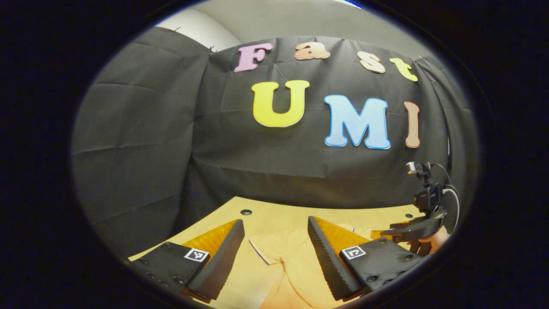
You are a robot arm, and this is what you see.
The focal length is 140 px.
Between the spread sleeve seen at (268, 246) and pixel (257, 219), how far is it, in mm? No need to be exact. Digits only.
Answer: 174
How far away from the viewer does the spread sleeve seen at (268, 246) sit, in mm? No need to be exact. Digits only.
Answer: 353
Camera-to-pixel (338, 195) range, in mm? No need to be exact. Digits only.
Answer: 620
How much distance separates the camera from pixel (255, 180), in mm? No need to be exact. Digits only.
Answer: 728
Along the viewing direction, how far away is pixel (235, 144), in mm? No need to be exact. Digits only.
Answer: 759
What's the camera depth reading for pixel (352, 90), in mm? No need to be exact. Digits only.
Answer: 591
